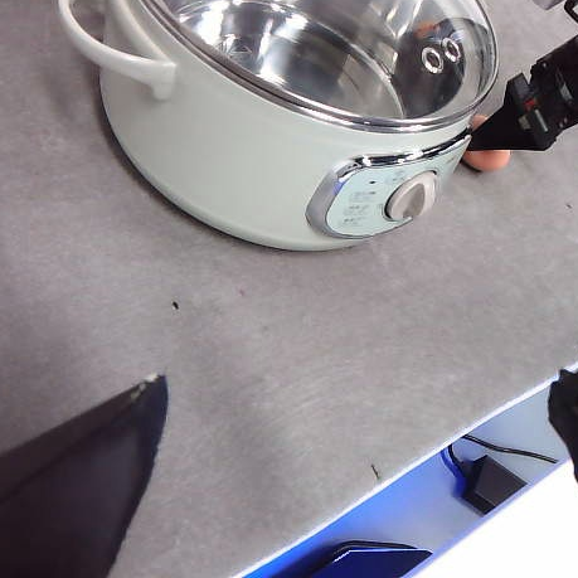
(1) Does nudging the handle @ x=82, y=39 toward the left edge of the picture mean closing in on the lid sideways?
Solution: No
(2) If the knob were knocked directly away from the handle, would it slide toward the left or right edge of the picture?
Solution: Right
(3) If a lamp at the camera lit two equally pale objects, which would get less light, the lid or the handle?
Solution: The lid
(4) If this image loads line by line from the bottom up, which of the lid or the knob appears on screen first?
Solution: The knob
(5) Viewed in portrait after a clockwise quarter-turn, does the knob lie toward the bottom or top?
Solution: Bottom
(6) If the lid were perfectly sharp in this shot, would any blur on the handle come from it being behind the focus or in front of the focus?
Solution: In front of the focus
